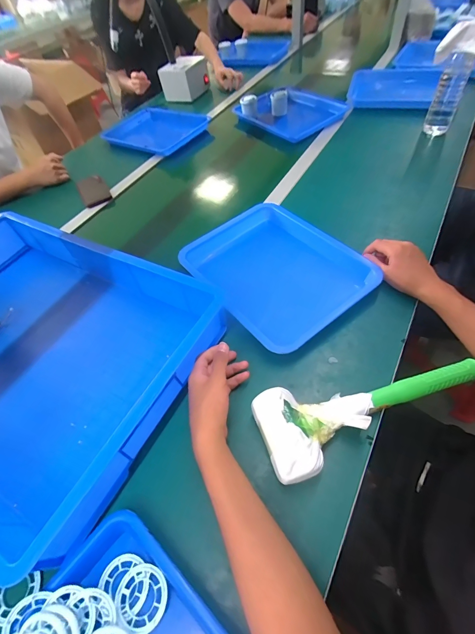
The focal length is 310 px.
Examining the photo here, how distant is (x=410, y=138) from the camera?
0.873 m

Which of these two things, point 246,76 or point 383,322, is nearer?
point 383,322

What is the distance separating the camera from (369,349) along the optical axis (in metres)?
0.498

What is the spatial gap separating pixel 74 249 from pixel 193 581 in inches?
23.51

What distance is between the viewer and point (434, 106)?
2.692 feet

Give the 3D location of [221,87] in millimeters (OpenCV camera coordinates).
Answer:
(-64, -941, 1252)

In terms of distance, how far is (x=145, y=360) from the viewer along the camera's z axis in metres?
0.530

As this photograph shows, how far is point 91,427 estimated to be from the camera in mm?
463

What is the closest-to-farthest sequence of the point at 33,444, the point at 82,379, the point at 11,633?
the point at 11,633 < the point at 33,444 < the point at 82,379

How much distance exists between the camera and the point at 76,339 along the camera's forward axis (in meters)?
0.583

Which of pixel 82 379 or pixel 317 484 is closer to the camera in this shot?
pixel 317 484

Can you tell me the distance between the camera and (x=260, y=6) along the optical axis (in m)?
1.940

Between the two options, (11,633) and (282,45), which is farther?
(282,45)

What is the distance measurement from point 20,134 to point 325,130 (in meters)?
1.446

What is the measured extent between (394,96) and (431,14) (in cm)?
74.9

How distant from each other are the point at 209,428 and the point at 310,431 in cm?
12.7

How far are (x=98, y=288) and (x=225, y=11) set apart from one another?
7.296 ft

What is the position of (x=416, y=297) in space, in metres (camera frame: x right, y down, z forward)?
(0.310, -0.034, 0.529)

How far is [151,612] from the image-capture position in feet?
1.080

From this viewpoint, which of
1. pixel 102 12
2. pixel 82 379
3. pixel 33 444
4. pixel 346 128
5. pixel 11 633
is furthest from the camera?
pixel 102 12

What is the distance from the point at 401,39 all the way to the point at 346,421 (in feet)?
6.189

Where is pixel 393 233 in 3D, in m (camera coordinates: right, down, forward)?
(0.436, -0.232, 0.853)

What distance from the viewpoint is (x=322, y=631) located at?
0.888 feet
